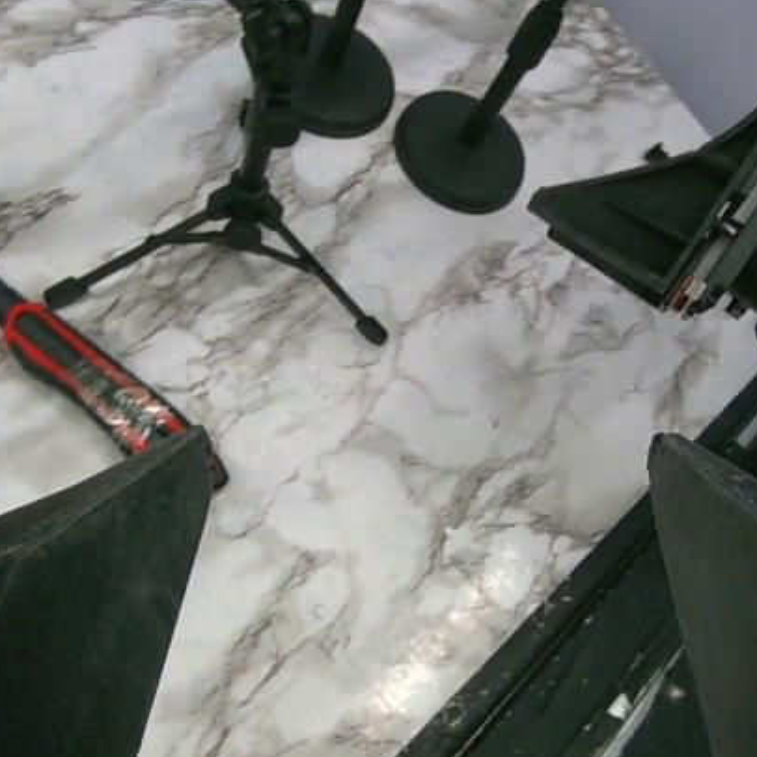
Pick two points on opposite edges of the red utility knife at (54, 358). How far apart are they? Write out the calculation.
Real size ≈ 3.2 cm
Endpoints: (38, 379), (77, 332)
Apparent size = √((77 - 38)² + (379 - 332)²) = 61 px
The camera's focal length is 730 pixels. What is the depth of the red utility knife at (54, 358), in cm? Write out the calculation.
Depth = focal length · real size / apparent size = 730 · 3.2 / 61 = 38.3 cm
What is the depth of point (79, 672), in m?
0.099
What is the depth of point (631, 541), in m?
0.510
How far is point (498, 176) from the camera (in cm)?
57.6
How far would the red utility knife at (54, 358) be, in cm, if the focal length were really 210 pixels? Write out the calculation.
Depth = focal length · real size / apparent size = 210 · 3.2 / 61 = 11.0 cm
